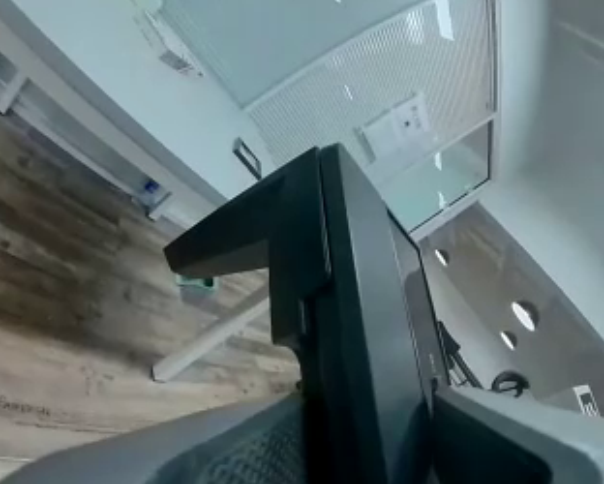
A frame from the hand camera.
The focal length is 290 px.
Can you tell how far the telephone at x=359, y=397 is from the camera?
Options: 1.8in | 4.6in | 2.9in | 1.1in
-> 2.9in
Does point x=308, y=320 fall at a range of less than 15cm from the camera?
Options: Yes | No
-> Yes
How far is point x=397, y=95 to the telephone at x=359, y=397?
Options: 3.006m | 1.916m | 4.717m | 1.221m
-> 1.916m
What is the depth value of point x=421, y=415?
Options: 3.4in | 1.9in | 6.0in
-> 3.4in
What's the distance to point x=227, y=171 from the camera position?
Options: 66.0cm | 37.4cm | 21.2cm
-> 66.0cm
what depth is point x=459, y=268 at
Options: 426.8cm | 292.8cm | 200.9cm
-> 426.8cm
